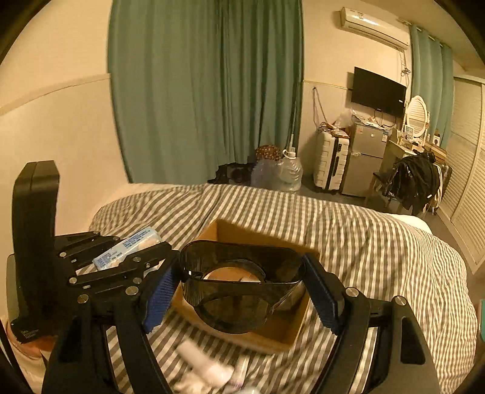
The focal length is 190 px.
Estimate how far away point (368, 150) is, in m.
1.413
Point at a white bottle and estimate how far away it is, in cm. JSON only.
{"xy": [290, 170], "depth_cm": 163.6}
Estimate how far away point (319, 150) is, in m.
1.703
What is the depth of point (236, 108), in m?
1.914
